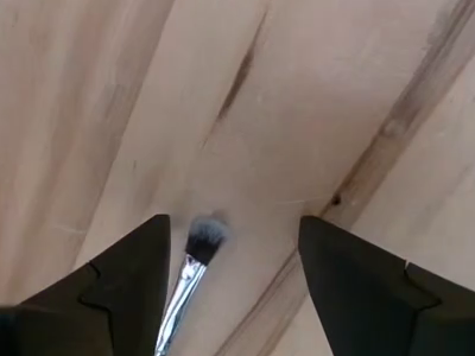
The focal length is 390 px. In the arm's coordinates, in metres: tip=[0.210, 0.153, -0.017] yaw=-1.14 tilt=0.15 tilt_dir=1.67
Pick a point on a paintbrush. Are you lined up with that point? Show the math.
Paintbrush: at (208, 229)
Spot straight below the gripper: (238, 235)
Gap right in the picture: about -0.009 m
Gap up in the picture: about 0.003 m
Picture right, in the arm's axes = (cos(yaw), sin(yaw)) = (cos(-1.14), sin(-1.14)) = (0.418, -0.909)
Picture up, in the arm's axes = (-sin(yaw), cos(yaw)) = (0.909, 0.418)
Move = gap right * picture right + gap up * picture up = -0.009 * (0.418, -0.909) + 0.003 * (0.909, 0.418) = (-0.001, 0.009) m
New position = tip + move = (0.210, 0.153) + (-0.001, 0.009) = (0.209, 0.162) m
Distance to move = sqrt((-0.001)^2 + 0.009^2) = 0.009 m
Lined up (within 0.02 m)? 0.009 < 0.02, so yes
